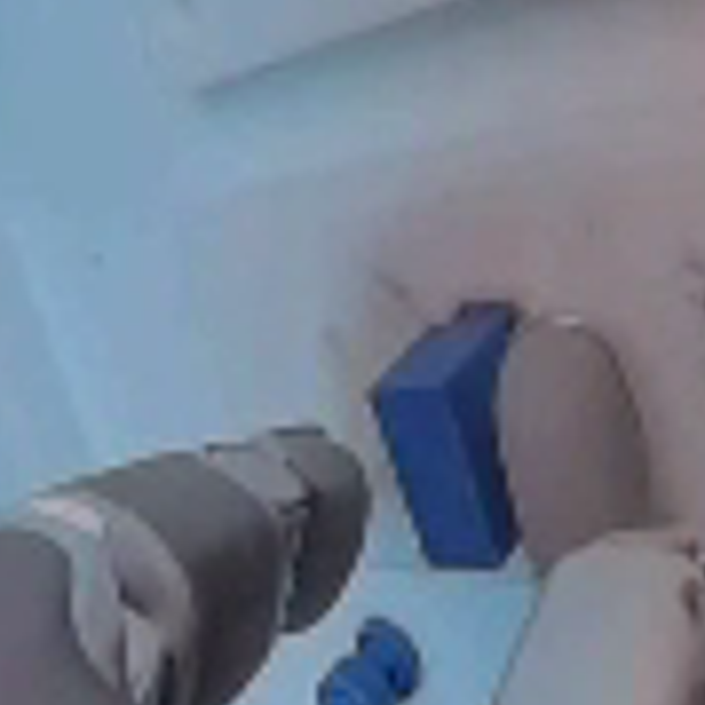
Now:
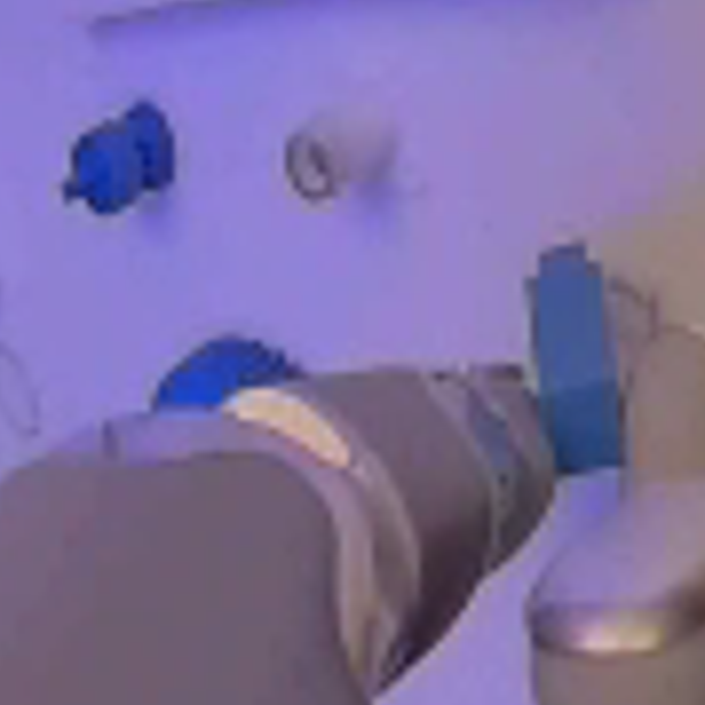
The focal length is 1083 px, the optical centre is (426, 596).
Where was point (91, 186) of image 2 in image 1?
out of view
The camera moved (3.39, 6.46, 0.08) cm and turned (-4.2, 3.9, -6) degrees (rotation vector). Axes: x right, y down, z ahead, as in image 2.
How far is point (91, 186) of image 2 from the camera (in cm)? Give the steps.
Match in image 1: out of view, so can't triangulate
Depth: about 19.5 cm
